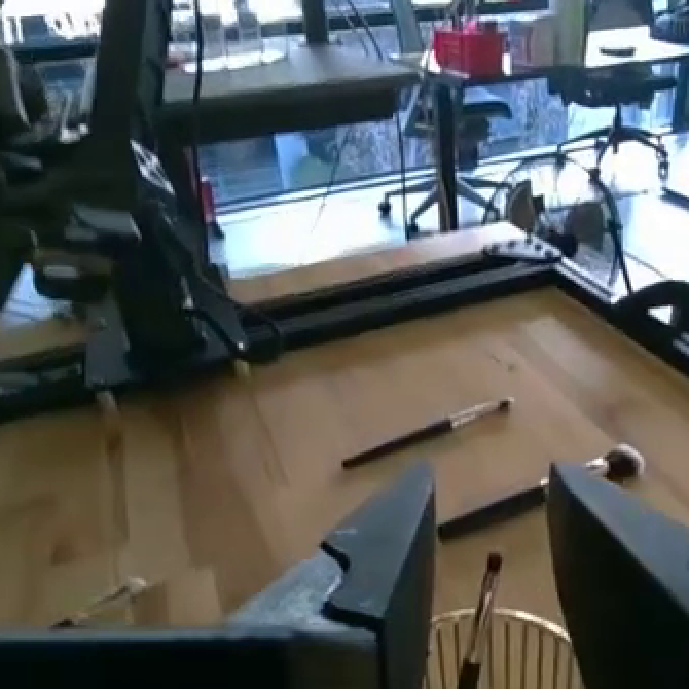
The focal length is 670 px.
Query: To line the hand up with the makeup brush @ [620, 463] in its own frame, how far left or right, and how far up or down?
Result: Right by 4.1 inches / down by 5.8 inches
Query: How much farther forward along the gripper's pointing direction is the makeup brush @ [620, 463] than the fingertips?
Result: 11.1 inches
